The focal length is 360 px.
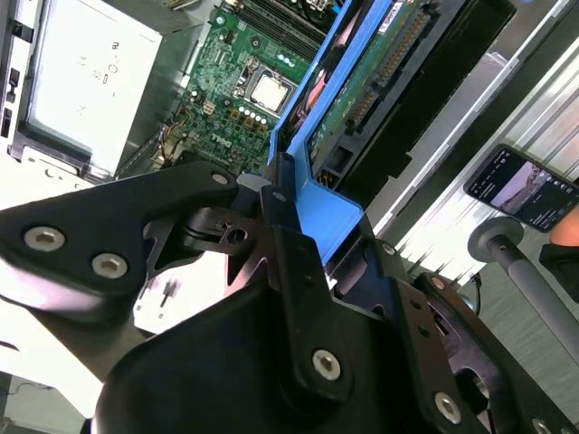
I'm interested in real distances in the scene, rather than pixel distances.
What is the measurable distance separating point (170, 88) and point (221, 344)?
371 mm

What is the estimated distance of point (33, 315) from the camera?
0.207 ft

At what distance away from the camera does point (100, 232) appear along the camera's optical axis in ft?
0.239

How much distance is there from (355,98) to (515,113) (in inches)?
16.68

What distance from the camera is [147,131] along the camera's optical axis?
37.2 cm

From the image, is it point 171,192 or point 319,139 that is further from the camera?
point 319,139

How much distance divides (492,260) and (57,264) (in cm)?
61.4

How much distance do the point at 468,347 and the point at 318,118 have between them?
0.105 m

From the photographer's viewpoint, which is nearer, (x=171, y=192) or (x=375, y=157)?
(x=171, y=192)

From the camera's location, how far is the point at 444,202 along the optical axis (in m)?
0.513

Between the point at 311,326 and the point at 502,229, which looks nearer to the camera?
the point at 311,326

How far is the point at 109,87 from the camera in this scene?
0.279 meters

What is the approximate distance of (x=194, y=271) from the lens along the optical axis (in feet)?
1.896

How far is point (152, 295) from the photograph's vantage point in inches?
23.15

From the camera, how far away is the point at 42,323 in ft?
0.207

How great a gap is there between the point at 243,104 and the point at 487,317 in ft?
6.119

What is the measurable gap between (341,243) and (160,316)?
576 millimetres

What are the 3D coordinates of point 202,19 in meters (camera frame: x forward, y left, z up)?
(0.387, 0.095, 0.214)

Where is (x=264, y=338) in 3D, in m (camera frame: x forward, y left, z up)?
(0.072, 0.005, -0.025)

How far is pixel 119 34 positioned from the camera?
0.260 m

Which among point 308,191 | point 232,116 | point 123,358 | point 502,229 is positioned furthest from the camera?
point 502,229

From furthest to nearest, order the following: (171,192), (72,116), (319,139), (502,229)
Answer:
(502,229), (72,116), (319,139), (171,192)

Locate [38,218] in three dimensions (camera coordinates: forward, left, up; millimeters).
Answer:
(69, 49, -1)
